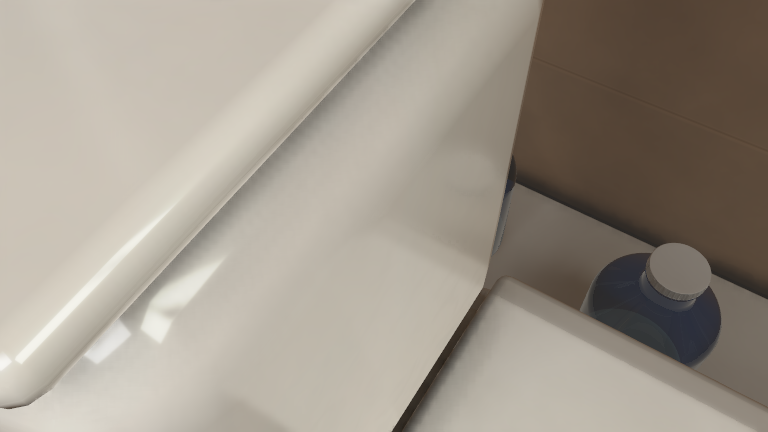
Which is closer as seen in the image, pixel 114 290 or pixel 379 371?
pixel 114 290

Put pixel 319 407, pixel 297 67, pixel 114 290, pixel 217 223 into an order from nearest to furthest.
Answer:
pixel 114 290
pixel 297 67
pixel 217 223
pixel 319 407

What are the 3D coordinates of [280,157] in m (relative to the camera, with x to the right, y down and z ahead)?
(-0.036, -0.021, 0.254)

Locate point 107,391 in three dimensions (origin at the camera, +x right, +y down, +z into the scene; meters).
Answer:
(-0.083, 0.053, 0.217)

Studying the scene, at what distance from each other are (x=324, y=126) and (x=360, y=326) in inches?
4.43

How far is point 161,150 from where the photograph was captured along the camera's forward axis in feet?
0.638

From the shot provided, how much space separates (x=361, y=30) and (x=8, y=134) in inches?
4.26

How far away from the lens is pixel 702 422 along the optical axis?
586mm

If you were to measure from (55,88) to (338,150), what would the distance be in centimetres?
9.9

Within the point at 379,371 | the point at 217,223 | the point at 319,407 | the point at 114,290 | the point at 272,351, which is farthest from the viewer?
the point at 379,371

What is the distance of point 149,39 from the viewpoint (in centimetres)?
22.0

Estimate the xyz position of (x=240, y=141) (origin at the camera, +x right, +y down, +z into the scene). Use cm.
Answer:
(-4.0, -2.1, 20.2)

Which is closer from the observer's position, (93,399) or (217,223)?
(93,399)

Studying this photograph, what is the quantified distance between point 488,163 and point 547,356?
265mm

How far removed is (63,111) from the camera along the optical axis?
20.3 cm

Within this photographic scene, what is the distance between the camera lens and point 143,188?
0.615 feet

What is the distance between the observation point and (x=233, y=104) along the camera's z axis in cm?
20.5

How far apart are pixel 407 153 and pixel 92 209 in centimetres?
14.5

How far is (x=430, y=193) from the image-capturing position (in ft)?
1.120

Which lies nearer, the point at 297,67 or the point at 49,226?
the point at 49,226

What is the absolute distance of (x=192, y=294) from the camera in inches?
9.05

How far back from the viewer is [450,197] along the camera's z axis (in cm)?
37.7

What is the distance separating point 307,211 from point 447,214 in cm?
14.3
